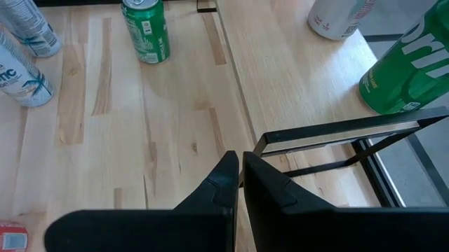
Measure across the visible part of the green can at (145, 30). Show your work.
Real size ~ 6.0 cm
Edges: (130, 33), (166, 27)
Size in pixels = sqrt((166 - 130)**2 + (33 - 27)**2) = 36 px
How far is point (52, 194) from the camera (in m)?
0.321
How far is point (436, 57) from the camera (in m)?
0.182
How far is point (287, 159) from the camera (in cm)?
38.1
